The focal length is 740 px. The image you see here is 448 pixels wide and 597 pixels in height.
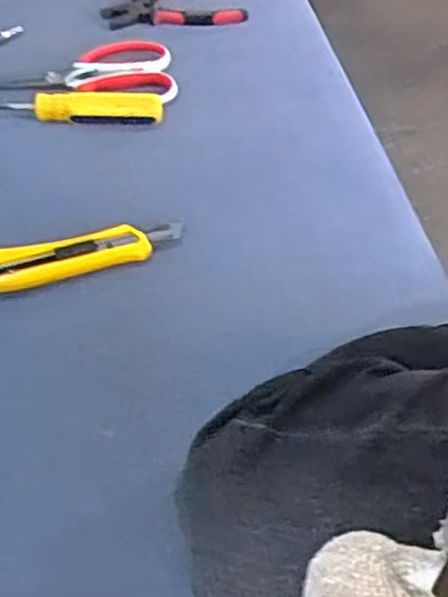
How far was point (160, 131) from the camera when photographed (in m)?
0.682

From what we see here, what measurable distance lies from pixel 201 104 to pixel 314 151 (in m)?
0.121

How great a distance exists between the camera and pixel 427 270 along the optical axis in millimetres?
599

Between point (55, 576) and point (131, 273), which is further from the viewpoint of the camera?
point (131, 273)

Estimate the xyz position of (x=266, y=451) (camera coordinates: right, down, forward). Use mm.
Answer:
(21, 74, 368)

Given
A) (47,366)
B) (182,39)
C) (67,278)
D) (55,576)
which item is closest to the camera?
(55,576)

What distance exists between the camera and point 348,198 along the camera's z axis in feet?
2.152

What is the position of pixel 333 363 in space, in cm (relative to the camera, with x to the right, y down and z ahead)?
(6.2, 3.7, 42.2)

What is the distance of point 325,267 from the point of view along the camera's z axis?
0.600m

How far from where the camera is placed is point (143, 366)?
1.713 feet

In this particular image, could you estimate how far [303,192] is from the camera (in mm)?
655

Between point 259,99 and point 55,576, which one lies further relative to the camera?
point 259,99

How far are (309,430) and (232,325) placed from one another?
0.192 m

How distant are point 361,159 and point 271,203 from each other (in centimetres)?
10.8

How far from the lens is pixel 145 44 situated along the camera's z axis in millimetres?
767

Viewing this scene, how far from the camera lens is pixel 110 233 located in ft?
1.916

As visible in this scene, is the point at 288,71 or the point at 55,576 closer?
the point at 55,576

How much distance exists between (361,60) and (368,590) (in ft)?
6.606

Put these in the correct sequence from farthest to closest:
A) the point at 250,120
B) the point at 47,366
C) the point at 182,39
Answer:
the point at 182,39, the point at 250,120, the point at 47,366

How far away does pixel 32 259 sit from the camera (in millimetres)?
567

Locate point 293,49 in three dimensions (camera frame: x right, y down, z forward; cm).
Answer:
(7.5, -27.0, 79.1)

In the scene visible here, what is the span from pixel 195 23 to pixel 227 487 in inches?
23.25

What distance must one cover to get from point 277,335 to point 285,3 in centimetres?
45.9
